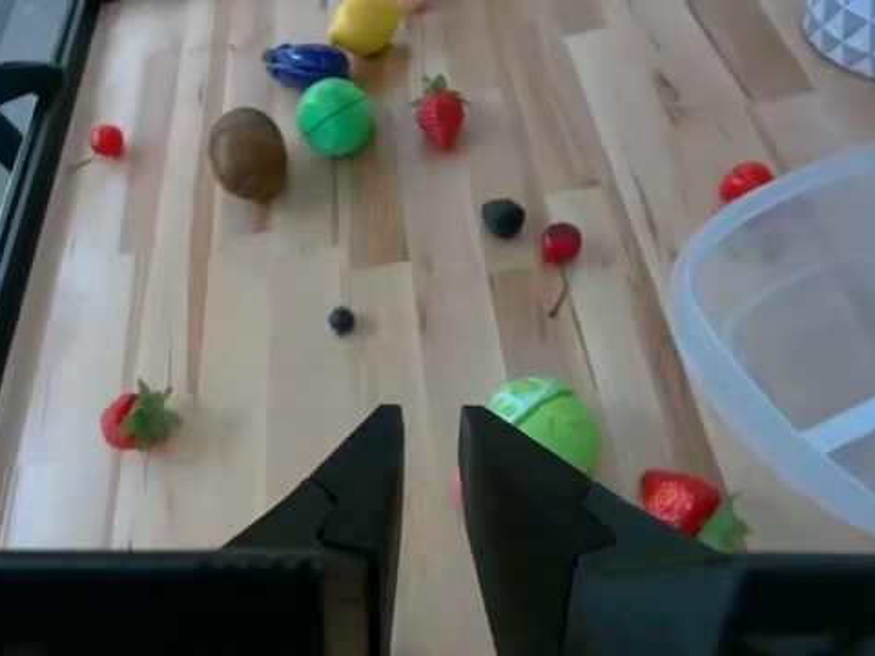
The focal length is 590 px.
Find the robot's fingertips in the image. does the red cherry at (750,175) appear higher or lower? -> Higher
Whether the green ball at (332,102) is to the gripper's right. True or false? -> False
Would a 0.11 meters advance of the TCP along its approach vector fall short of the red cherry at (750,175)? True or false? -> True
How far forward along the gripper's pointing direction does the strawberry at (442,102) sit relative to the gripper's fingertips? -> 31.2 centimeters
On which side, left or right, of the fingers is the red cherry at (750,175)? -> Right
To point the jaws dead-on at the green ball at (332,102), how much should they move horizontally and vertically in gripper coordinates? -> Left by 4.7 centimeters, up by 6.6 centimeters
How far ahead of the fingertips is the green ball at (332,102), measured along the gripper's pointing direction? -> 31.3 centimeters
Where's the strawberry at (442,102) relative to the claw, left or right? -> Right
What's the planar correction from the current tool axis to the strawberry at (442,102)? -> Right by 2.4 centimeters, up by 6.6 centimeters
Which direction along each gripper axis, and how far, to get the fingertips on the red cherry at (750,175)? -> Right by 19.3 centimeters, up by 2.7 centimeters, forward by 24.4 centimeters
